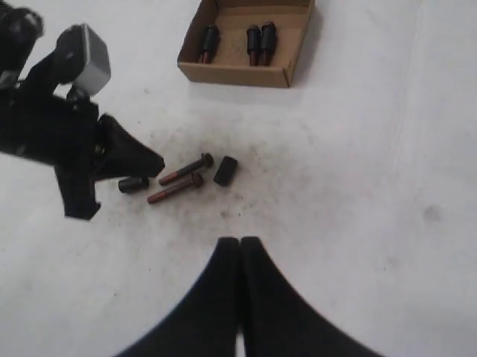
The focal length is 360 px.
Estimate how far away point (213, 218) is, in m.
0.42
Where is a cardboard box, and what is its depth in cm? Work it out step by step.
Location: (232, 73)
Opposite edges: (184, 38), (302, 44)
Size in the image = sqrt((302 - 184)**2 + (44 - 38)**2) = 118 px
Actual size ~ 16.7 cm
Depth = focal length * actual size / size in the image = 360 * 16.7 / 118 = 50.9 cm
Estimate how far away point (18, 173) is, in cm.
54.3
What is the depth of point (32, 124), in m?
0.28
